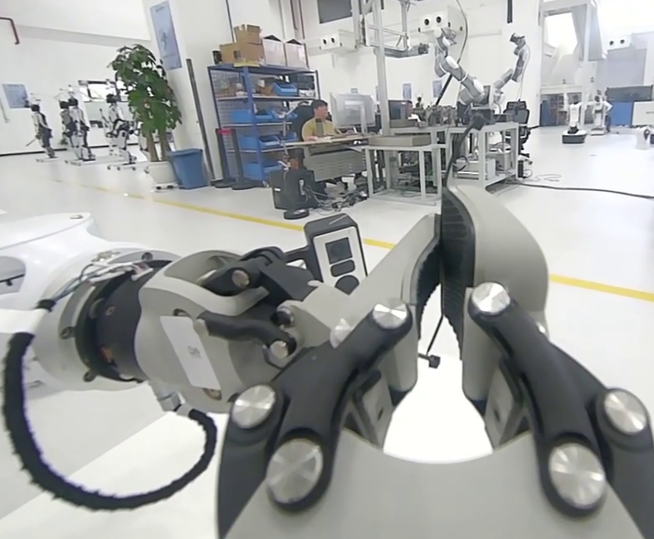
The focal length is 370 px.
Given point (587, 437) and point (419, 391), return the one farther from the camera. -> point (419, 391)
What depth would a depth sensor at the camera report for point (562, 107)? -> 5.3 m
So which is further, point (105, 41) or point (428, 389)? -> point (105, 41)
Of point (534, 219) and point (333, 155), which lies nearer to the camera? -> point (534, 219)
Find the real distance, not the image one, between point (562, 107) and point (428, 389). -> 6.9 m
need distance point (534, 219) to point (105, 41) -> 7.6 m
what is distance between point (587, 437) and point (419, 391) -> 0.5 m
